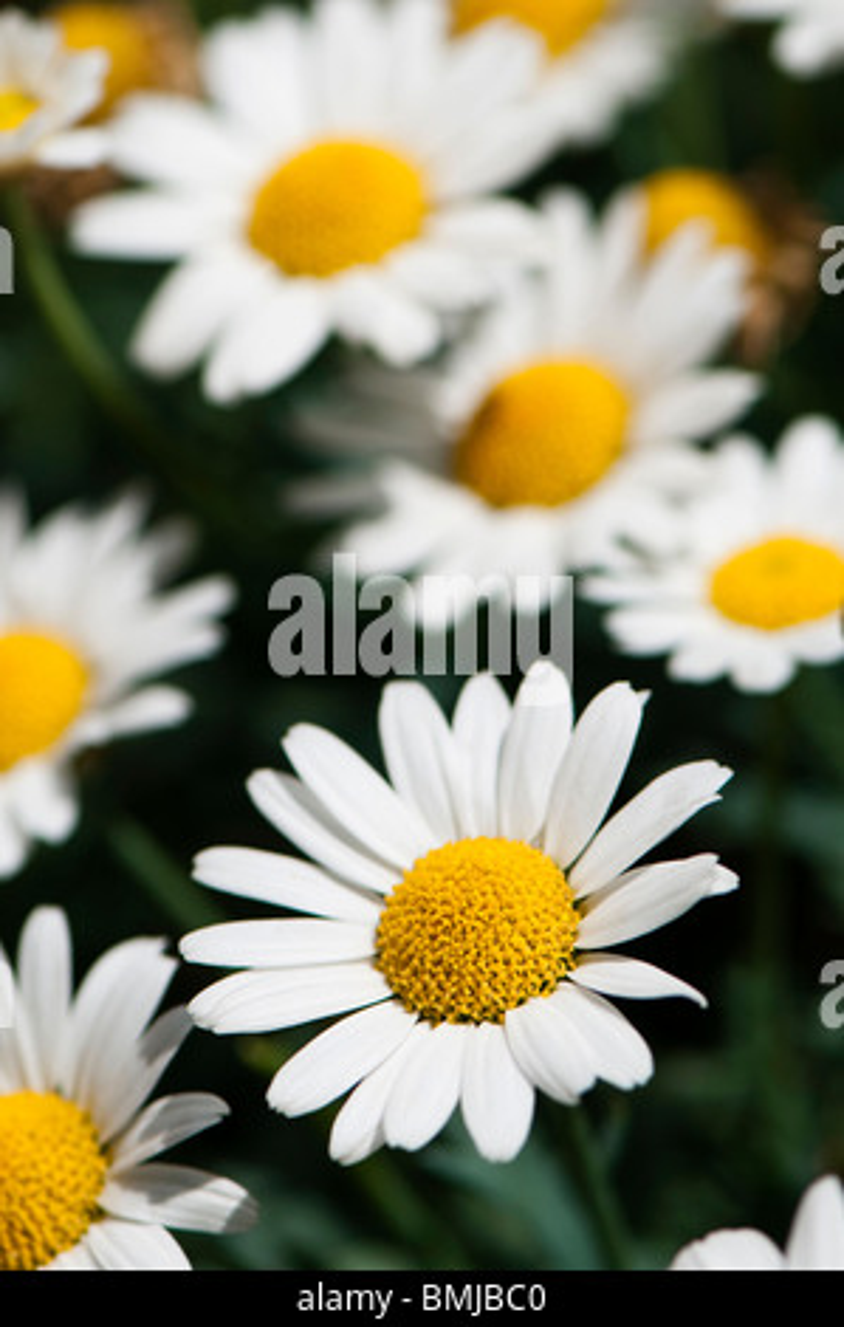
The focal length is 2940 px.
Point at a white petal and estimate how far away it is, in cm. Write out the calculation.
Position in the image: (286, 998)
Edge pixels: (190, 1012), (385, 983)
Size in pixels = sqrt((385 - 190)^2 + (1012 - 983)^2) = 197 px
True size ≈ 1.4 cm
Depth = focal length * true size / size in pixels = 2940 * 1.4 / 197 = 20.9 cm
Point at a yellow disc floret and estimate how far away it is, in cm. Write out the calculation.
Position in the image: (478, 930)
Edge pixels: (385, 975), (568, 885)
Size in pixels = sqrt((568 - 385)^2 + (975 - 885)^2) = 204 px
True size ≈ 1.4 cm
Depth = focal length * true size / size in pixels = 2940 * 1.4 / 204 = 20.2 cm
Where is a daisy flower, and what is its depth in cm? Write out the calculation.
Position in the image: (458, 910)
Edge pixels: (272, 1085), (712, 763)
Size in pixels = sqrt((712 - 272)^2 + (1085 - 763)^2) = 545 px
True size ≈ 3.9 cm
Depth = focal length * true size / size in pixels = 2940 * 3.9 / 545 = 21.0 cm
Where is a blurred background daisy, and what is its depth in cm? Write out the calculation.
Position in the image: (546, 413)
Edge pixels: (359, 554), (738, 261)
Size in pixels = sqrt((738 - 359)^2 + (554 - 261)^2) = 479 px
True size ≈ 4.6 cm
Depth = focal length * true size / size in pixels = 2940 * 4.6 / 479 = 28.2 cm
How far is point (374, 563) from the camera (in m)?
0.28
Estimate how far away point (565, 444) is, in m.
0.28
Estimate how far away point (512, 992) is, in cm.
20.3
